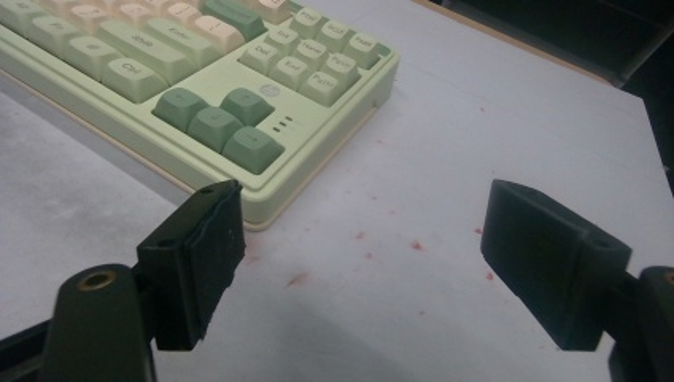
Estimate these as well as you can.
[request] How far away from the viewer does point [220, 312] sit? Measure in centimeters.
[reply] 12.3 cm
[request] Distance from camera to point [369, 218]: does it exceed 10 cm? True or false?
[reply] true
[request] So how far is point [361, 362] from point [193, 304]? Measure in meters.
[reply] 0.077 m
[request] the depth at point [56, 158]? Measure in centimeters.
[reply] 14.8 cm
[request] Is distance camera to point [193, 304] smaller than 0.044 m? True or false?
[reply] false
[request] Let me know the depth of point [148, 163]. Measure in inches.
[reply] 6.0 in
